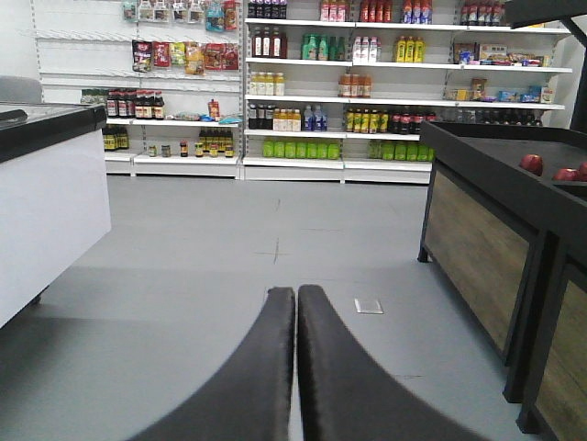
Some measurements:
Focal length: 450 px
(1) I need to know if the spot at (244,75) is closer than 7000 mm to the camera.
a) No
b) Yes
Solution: b)
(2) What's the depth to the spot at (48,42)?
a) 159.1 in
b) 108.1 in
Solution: a)
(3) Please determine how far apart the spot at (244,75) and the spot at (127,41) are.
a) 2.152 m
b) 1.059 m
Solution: b)
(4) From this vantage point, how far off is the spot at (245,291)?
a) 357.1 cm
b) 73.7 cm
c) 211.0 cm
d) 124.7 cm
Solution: c)
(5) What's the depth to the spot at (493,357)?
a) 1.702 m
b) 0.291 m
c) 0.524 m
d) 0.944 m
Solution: a)
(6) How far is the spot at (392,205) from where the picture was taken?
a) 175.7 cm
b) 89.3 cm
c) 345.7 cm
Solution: c)
